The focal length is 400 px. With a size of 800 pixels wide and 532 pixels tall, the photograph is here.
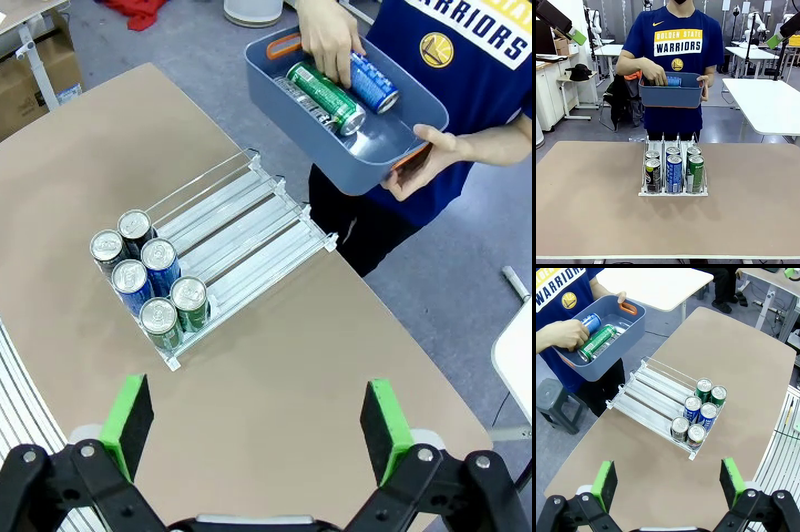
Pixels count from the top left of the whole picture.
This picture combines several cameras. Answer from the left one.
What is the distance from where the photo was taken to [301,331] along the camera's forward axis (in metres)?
0.684

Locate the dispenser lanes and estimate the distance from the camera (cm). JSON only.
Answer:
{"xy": [240, 227], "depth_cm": 74.5}

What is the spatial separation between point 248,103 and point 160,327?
5.890ft

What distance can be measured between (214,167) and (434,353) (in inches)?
53.93

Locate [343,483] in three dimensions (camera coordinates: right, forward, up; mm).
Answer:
(131, 587, -361)

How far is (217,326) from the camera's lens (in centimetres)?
67.0

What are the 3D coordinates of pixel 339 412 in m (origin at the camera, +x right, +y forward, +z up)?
(0.126, 0.635, -0.247)

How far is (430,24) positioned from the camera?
0.521m

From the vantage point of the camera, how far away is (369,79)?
54.7 cm

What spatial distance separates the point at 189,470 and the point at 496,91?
0.777m

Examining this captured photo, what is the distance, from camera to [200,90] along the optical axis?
202.8 cm

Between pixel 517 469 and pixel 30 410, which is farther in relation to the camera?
pixel 517 469

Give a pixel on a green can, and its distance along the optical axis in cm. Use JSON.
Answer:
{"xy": [324, 97], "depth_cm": 54.8}

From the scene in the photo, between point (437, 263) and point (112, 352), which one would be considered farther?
point (437, 263)

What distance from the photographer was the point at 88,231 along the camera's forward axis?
2.342ft

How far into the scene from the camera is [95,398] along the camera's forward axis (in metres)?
0.598

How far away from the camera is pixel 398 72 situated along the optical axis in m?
0.543

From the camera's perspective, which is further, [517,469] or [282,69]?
[517,469]

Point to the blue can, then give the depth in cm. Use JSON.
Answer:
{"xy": [373, 82], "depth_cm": 54.6}

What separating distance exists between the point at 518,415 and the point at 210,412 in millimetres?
1723
